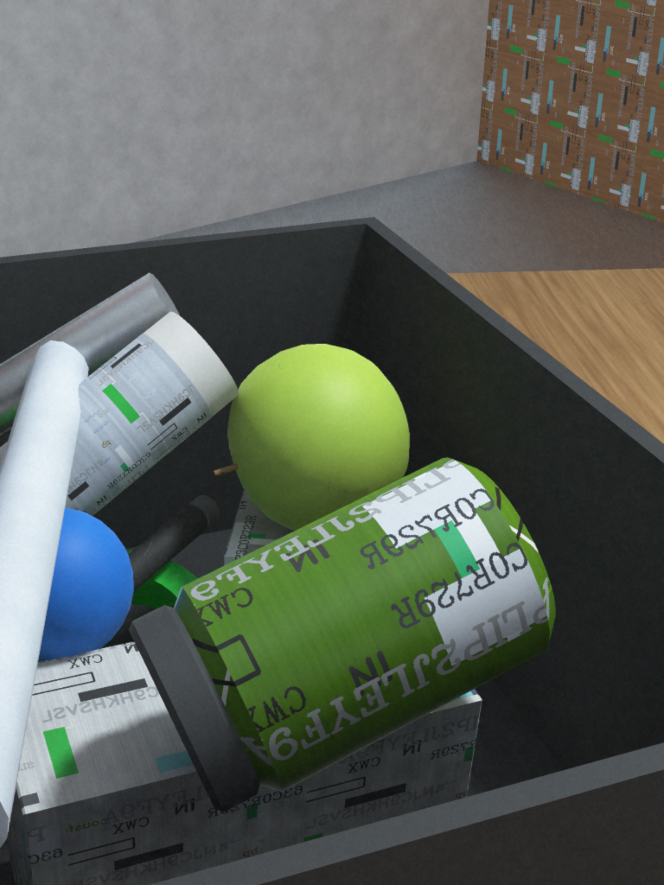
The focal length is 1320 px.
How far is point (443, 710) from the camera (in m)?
0.45
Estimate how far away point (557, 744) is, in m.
0.56
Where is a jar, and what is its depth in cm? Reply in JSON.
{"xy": [347, 630], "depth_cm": 38.0}
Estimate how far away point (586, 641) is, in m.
0.53
